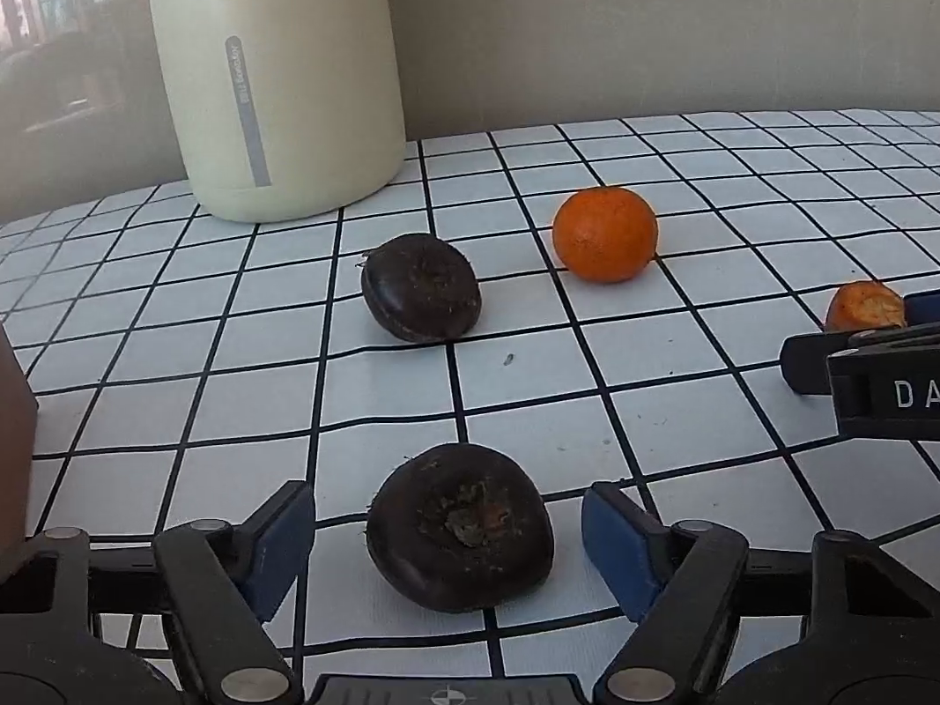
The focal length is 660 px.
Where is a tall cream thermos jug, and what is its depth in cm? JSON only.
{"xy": [270, 16], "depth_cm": 28.2}
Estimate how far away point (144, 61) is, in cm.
40.9
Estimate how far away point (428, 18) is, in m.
0.413
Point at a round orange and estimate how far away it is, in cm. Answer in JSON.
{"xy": [603, 231], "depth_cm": 24.5}
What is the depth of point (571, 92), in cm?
44.8
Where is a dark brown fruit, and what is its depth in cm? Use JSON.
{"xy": [456, 525], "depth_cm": 14.2}
